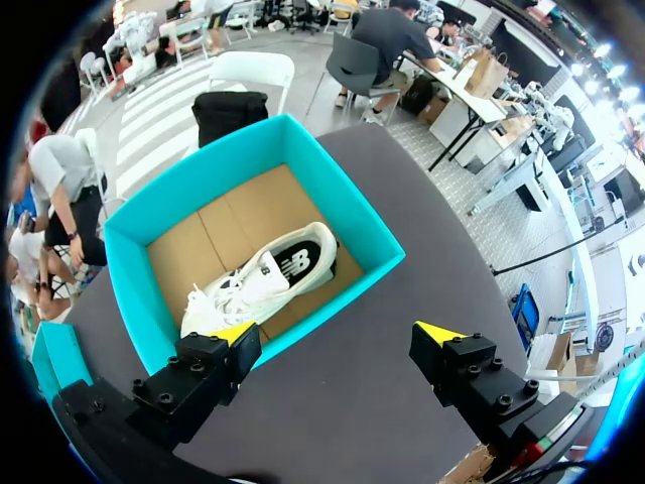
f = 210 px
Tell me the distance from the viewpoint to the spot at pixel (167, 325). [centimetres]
25.4 centimetres.

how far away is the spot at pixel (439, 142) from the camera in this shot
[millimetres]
1793 millimetres.

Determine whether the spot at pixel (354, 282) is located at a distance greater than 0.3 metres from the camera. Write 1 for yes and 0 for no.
1

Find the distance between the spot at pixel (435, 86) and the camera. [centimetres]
150.8 centimetres.

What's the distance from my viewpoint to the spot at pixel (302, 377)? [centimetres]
31.6 centimetres.

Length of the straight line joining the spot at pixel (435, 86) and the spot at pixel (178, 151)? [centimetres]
243.7 centimetres.

